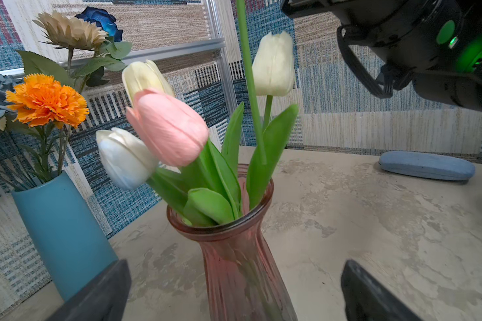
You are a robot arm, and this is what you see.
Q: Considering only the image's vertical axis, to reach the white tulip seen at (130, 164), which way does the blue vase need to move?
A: up
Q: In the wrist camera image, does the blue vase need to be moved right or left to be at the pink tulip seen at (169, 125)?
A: right
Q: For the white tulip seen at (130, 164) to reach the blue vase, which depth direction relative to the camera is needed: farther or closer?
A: farther
